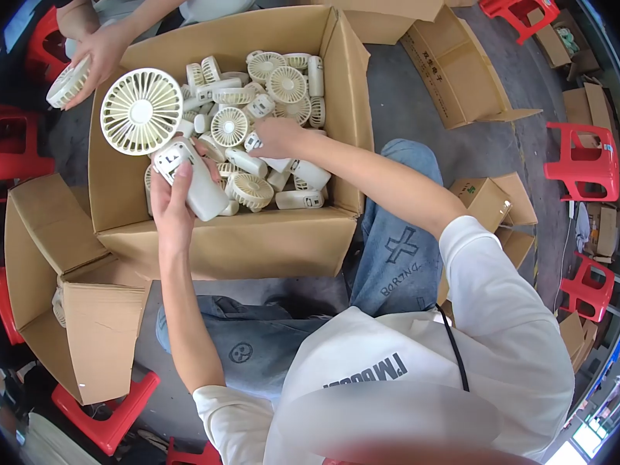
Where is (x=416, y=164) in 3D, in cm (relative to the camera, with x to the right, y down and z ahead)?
(15.9, -10.1, 32.2)

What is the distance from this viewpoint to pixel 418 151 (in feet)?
1.071

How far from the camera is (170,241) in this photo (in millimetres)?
237

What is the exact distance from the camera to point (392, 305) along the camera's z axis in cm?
36.7

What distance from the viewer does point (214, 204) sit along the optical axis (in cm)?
26.4

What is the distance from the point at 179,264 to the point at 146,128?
0.541 feet

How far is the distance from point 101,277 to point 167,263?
405mm

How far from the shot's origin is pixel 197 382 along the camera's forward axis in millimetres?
274

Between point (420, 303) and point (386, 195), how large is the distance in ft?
0.652

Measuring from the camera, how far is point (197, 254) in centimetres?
39.7

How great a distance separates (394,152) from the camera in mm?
335

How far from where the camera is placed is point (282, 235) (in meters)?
0.382

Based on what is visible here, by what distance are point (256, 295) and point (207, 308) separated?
34.6 cm

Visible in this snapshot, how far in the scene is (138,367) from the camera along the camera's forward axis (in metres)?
0.699

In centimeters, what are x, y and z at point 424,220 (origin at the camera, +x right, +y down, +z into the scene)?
(15.0, -1.6, 28.8)

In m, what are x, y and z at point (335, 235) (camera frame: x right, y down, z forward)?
(0.042, 0.005, 0.394)

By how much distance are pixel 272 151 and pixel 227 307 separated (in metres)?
0.285
